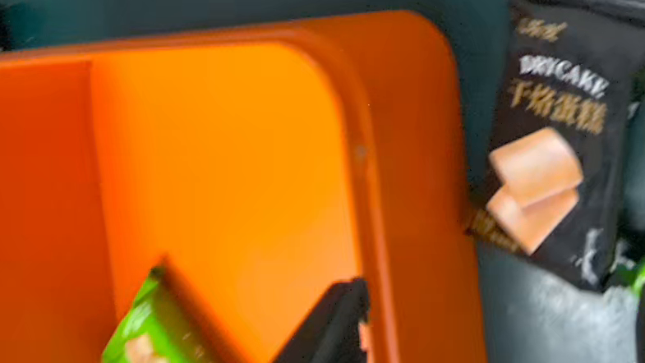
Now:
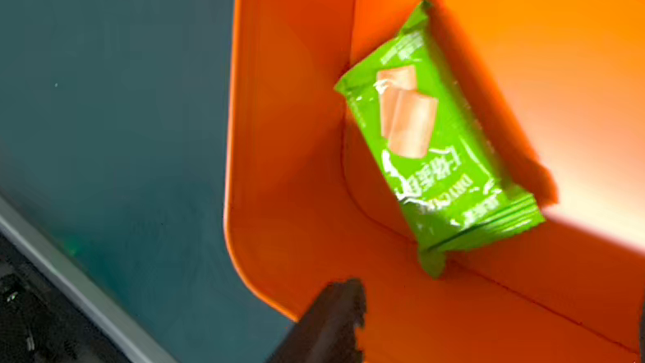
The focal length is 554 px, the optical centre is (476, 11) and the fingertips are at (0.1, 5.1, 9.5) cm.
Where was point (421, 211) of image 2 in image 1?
out of view
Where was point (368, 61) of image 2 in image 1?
[118, 333]
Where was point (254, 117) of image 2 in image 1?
out of view
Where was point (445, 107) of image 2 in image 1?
out of view
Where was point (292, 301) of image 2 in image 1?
out of view
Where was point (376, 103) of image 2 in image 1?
out of view
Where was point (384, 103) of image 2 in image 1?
out of view
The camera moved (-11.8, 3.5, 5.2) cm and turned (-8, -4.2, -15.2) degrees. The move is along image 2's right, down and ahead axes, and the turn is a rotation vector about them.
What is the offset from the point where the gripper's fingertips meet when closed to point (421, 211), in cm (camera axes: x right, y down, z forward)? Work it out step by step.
In image 1: out of view, so can't triangulate
Depth ~ 20.0 cm
Right of the camera ~ -2.0 cm
Down from the camera ~ 6.8 cm
From the fingertips = (right, down, depth) - fingertips = (-2.0, 6.8, 20.0) - (0.1, 5.1, 9.5) = (-2.1, 1.7, 10.5) cm
Is that point where the fingertips would close? no
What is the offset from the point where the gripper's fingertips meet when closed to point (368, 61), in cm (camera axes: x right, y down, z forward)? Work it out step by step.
In image 1: (118, 333)
Lens distortion: small
Corrected for the turn = (118, 333) rotated by (8, 4.2, 15.2) degrees = (136, 139)
Parallax in x = 136 - 368 = -232 px
Pixels from centre = 136 - 476 = -340 px
Depth = (focal length * move right - pixels from centre * move ahead) / parallax = (554 * (-11.8) - (-340) * 5.2) / (-232) = (-6537.2 - (-1768)) / (-232) = -4769.2 / (-232) = 20.6 cm
Right of the camera ~ -4.0 cm
Down from the camera ~ 1.7 cm
From the fingertips = (right, down, depth) - fingertips = (-4.0, 1.7, 20.6) - (0.1, 5.1, 9.5) = (-4.1, -3.4, 11.1) cm
Is that point where the fingertips would close? no
